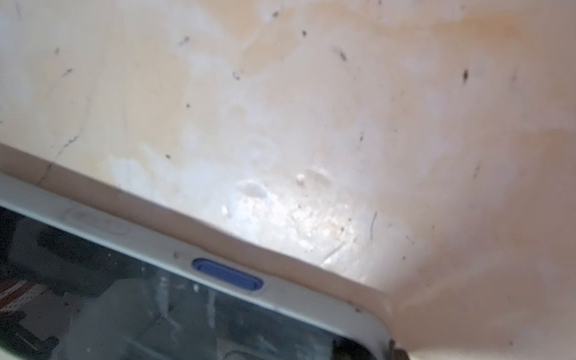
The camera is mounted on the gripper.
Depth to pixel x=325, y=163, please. 3.3 inches
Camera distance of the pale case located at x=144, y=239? 4.4 inches
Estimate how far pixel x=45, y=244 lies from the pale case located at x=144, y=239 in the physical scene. 1.2 inches
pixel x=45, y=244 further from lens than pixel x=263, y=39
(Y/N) Y
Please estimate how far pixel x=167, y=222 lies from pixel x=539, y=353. 4.5 inches
